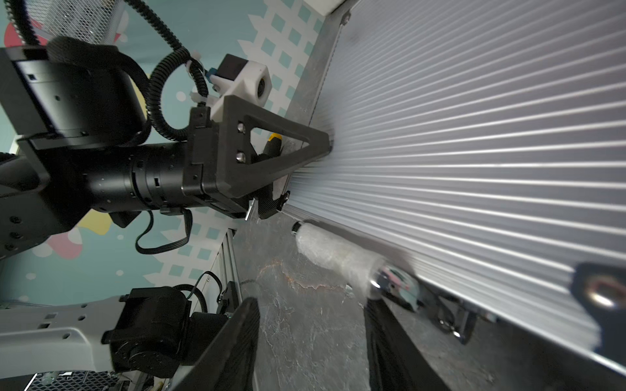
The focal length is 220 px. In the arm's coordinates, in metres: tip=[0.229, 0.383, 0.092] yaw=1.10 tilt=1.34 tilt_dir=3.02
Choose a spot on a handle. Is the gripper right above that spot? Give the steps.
Handle: at (335, 252)
Where the gripper would land: (417, 334)
Offset right in the picture ≈ 0.014 m (measured parallel to the ground, though from here the point appears left of the landing spot)
Offset up in the picture ≈ 0.023 m
Picture right, in the arm's axes = (cos(yaw), sin(yaw)) = (cos(1.10), sin(1.10)) = (0.454, 0.891)
Picture up, in the arm's axes = (-sin(yaw), cos(yaw)) = (-0.891, 0.454)
Move = offset right × picture right + offset up × picture up = 0.014 × (0.454, 0.891) + 0.023 × (-0.891, 0.454) = (-0.014, 0.023) m
Goal = tip + move = (0.229, 0.383) + (-0.014, 0.023) = (0.215, 0.406) m
Distance to move = √((-0.014)² + 0.023²) = 0.027 m
Lined up (within 0.02 m)? 0.027 ≥ 0.02, so no
